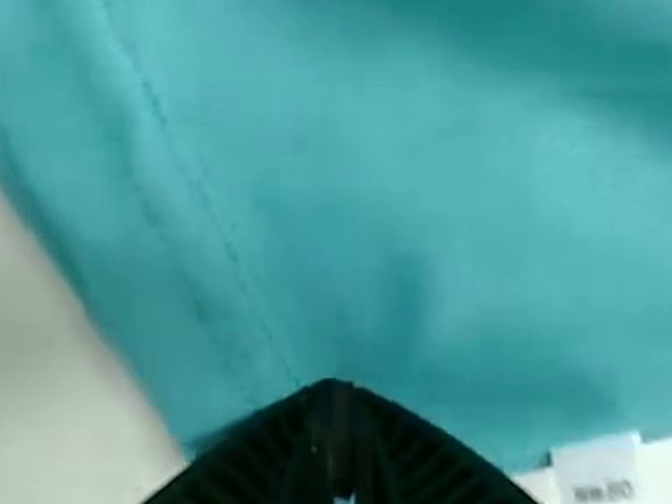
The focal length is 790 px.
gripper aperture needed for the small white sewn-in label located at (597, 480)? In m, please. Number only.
0.014
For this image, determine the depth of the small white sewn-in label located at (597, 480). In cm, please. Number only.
13.3
